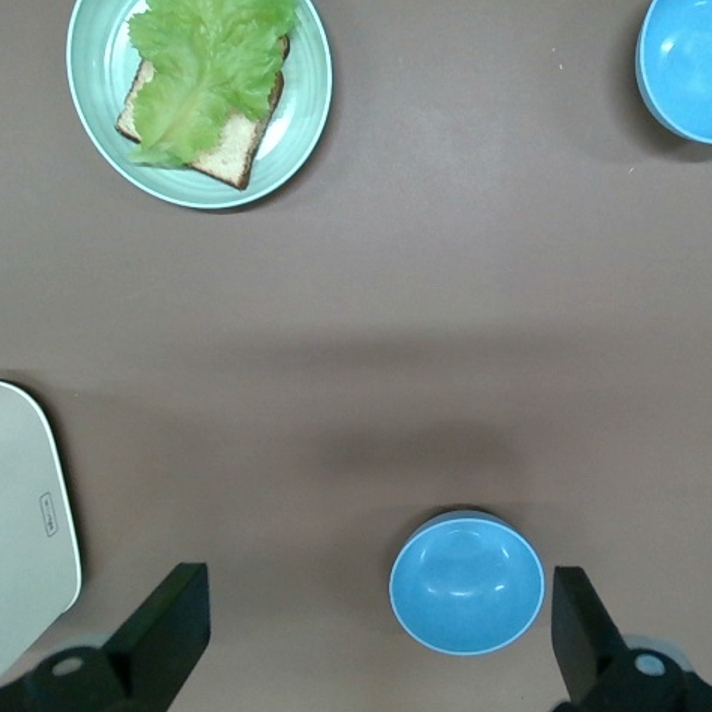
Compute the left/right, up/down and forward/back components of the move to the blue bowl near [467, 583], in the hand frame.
54 millimeters right, 184 millimeters down, 370 millimeters forward
